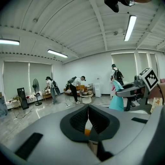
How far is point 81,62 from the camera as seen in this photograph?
3.411 meters

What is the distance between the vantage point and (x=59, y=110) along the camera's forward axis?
173.9 centimetres

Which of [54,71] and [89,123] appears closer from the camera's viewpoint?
[89,123]

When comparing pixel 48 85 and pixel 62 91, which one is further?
pixel 62 91

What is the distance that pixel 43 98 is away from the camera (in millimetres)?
2679

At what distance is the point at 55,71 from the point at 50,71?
0.365 m

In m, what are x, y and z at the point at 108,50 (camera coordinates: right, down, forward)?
(1.464, -1.858, 2.217)

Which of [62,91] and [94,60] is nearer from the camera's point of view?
[94,60]

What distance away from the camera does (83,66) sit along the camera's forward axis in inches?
133.52

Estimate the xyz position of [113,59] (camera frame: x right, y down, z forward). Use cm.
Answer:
(186.3, -140.2, 246.7)

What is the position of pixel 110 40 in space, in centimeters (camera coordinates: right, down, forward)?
(127.6, -198.0, 160.6)

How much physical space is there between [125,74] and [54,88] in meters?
4.080

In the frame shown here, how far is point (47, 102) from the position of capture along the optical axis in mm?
2441

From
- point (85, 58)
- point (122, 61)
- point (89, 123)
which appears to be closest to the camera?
point (89, 123)

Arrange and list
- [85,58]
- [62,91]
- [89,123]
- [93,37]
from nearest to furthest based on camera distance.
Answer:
[89,123] → [93,37] → [85,58] → [62,91]

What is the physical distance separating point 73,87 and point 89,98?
0.942m

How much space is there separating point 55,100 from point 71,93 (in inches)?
46.45

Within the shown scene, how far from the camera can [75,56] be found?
298.4cm

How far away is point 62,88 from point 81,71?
7.902 feet

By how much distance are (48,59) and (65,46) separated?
2.019 m

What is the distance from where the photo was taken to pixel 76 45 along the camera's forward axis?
2.063 m

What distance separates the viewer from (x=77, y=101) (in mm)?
2404

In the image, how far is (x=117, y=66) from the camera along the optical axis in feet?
7.925
